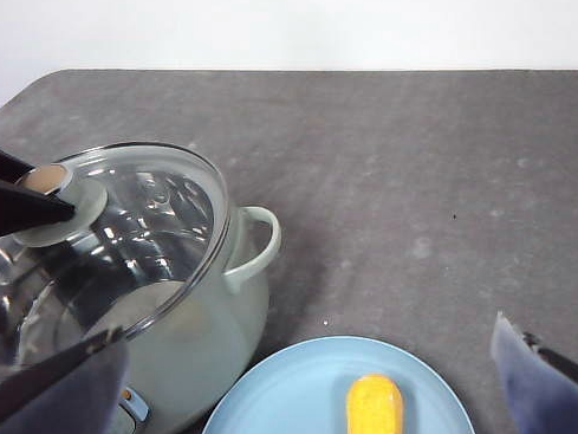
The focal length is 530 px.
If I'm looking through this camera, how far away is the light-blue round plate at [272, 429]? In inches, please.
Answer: Close to 16.0 in.
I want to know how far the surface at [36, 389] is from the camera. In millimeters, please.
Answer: The camera is 95 mm from the surface at [36, 389].
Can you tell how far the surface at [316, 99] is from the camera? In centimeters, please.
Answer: Depth: 76.0 cm.
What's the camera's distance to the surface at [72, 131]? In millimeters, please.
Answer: 840 mm or so.
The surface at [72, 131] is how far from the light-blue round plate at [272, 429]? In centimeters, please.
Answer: About 61.2 cm apart.
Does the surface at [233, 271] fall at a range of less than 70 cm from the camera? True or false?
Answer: true
